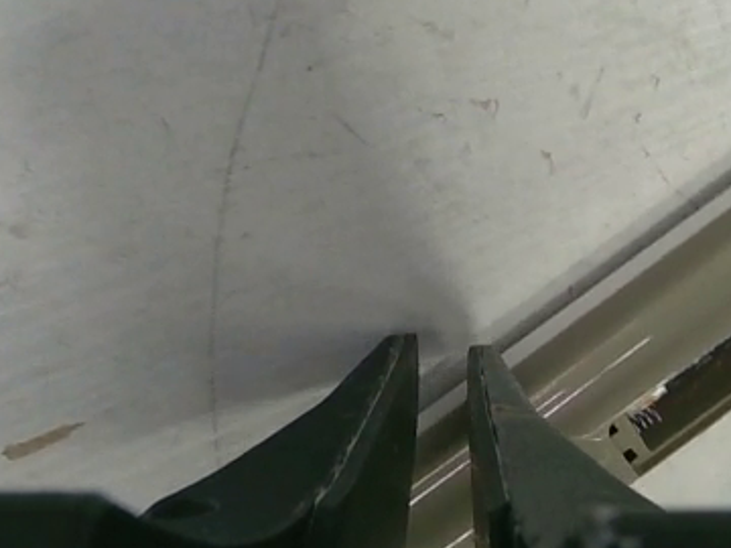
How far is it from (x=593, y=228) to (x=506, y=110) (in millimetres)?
35

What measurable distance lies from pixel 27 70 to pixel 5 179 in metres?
0.02

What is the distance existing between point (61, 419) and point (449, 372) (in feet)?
0.23

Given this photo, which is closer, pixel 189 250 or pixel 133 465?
pixel 189 250

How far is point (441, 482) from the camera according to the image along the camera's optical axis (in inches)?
6.27

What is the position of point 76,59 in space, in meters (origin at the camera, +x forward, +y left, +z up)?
(0.104, 0.036, 0.027)

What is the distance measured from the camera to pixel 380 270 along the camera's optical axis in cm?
13.8

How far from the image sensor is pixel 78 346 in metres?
0.13

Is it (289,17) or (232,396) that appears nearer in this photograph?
(289,17)

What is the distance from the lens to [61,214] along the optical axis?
115 millimetres

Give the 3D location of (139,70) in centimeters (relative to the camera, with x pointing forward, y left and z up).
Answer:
(10.7, 2.9, 2.6)

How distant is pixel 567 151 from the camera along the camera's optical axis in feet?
0.45

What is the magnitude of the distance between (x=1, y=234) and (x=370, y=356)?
0.06m

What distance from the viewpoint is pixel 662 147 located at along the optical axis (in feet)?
0.47

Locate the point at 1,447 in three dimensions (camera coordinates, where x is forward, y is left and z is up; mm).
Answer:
(136, 58, -28)

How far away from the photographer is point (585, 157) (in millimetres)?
138

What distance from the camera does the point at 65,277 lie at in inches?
4.77

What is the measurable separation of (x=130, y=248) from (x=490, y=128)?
0.06m

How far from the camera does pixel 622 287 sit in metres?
0.15

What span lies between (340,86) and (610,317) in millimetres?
68
